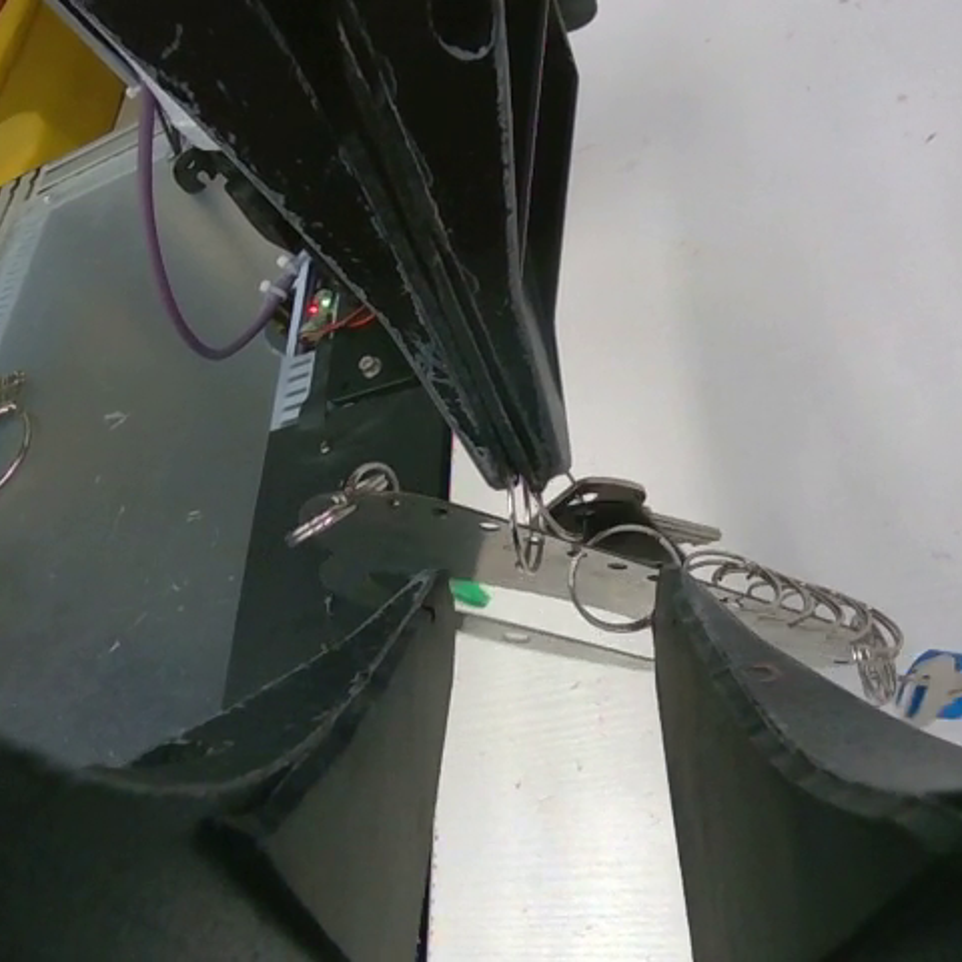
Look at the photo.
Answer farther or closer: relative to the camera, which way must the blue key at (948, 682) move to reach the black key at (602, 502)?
Closer
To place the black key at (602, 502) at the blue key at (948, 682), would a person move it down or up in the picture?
Down
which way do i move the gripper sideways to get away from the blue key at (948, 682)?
Left
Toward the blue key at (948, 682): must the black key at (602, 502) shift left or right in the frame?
Right
